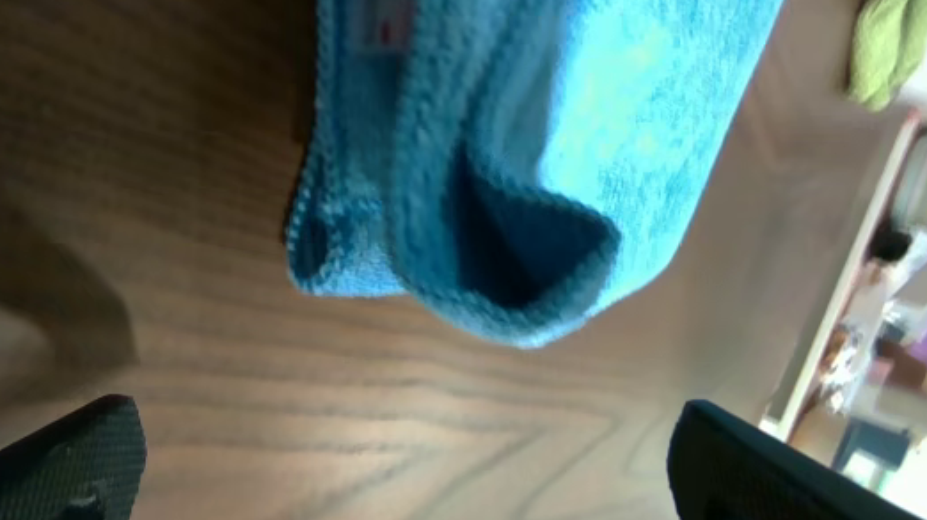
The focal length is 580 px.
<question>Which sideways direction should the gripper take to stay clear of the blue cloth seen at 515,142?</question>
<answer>left</answer>
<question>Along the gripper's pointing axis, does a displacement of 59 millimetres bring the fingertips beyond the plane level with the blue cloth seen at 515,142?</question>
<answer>yes</answer>
